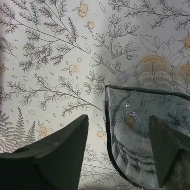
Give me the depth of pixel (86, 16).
Maybe 0.20 m.
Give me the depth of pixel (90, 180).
Maybe 0.24 m.
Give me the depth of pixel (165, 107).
Maybe 0.20 m.
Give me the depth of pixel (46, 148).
Maybe 0.08 m.
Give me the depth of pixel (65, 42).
Maybe 0.21 m.
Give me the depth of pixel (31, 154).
Maybe 0.07 m.
